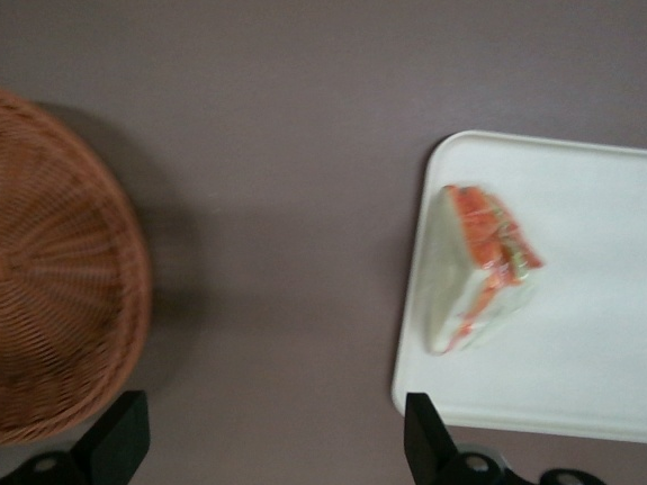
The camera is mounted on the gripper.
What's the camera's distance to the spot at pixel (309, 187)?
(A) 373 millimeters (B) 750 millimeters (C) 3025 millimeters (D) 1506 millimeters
(A) 373 millimeters
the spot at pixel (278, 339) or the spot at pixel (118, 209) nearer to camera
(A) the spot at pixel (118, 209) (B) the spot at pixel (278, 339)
(A) the spot at pixel (118, 209)
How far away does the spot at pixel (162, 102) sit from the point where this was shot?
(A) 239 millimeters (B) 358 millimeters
(B) 358 millimeters
